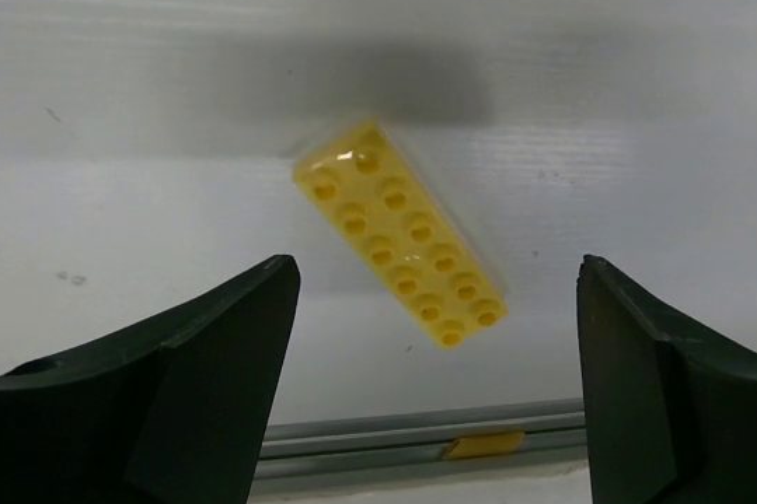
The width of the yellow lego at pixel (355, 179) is 31 mm.
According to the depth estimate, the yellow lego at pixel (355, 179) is 178 mm from the camera.
